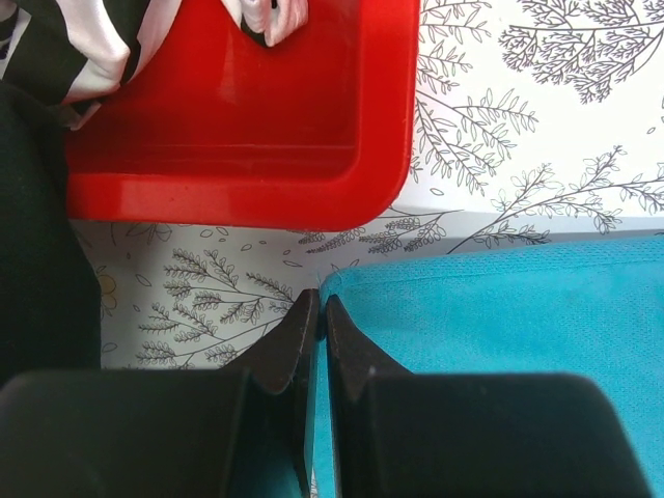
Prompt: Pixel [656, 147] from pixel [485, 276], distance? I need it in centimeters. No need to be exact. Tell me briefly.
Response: Close to 8 centimeters.

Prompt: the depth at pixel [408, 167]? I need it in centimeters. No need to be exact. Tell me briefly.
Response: Its depth is about 10 centimeters.

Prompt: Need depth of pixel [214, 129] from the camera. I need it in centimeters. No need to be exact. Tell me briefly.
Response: It's 18 centimeters away.

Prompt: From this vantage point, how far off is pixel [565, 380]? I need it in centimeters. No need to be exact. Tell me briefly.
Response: Looks like 3 centimeters.

